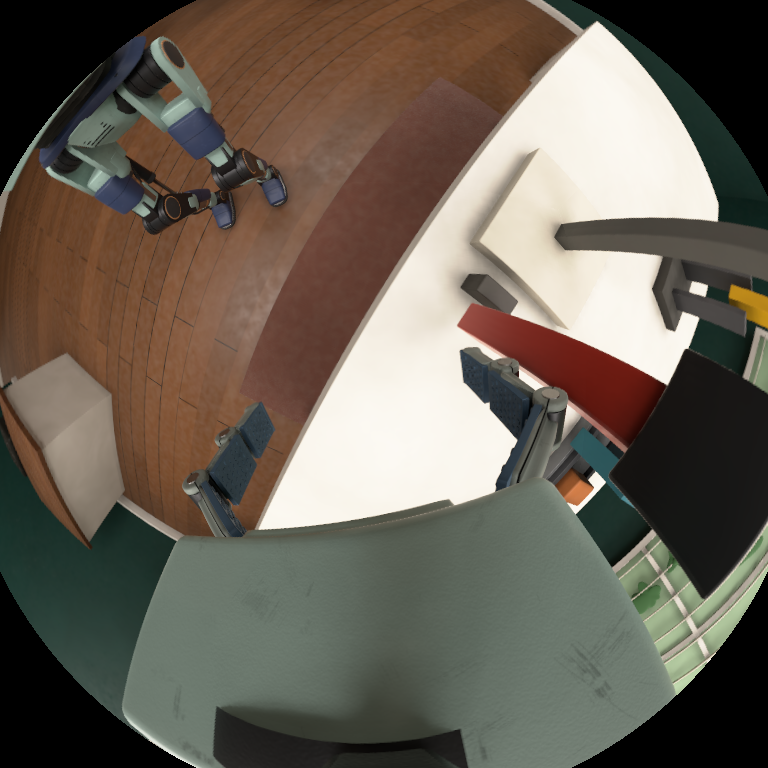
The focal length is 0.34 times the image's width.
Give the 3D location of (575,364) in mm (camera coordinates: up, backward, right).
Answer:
(10, -103, 95)

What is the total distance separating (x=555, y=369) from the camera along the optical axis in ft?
0.38

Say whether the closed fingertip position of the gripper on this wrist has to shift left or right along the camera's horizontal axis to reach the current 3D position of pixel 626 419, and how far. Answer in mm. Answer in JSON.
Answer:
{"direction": "right", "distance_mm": 109}

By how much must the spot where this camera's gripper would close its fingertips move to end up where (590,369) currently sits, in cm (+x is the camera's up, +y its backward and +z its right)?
(1.2, 7.6, 11.2)

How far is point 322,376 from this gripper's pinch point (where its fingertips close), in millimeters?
1012

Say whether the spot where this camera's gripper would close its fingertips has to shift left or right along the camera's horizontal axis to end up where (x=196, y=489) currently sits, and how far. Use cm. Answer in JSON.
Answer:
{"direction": "left", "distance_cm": 7.2}

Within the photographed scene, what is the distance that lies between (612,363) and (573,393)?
0.080 ft

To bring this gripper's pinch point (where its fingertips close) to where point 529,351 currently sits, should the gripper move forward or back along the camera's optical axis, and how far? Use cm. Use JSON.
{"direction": "back", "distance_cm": 3.1}

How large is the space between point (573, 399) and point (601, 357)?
0.081 feet

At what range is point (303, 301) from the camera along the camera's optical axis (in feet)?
3.29

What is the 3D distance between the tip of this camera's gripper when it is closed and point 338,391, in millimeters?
161

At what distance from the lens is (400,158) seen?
0.78m

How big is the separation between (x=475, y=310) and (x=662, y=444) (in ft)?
0.66

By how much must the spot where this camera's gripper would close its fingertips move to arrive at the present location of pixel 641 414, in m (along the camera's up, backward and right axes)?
(-0.006, 0.108, 0.112)

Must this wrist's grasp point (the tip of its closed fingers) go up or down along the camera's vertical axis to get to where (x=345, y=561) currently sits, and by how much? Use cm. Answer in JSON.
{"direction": "down", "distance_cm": 2.6}

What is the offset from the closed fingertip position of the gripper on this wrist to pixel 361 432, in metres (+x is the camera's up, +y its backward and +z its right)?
(-0.062, -0.183, -0.016)

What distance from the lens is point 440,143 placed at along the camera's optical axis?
2.461ft

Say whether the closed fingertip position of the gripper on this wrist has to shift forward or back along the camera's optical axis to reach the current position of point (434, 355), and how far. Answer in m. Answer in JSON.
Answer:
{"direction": "forward", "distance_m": 0.146}

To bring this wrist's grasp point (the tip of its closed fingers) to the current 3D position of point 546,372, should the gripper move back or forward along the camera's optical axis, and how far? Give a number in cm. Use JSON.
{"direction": "back", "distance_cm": 5.0}

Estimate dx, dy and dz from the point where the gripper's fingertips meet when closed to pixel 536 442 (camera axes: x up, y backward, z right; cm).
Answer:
(-1.5, 9.2, 6.8)
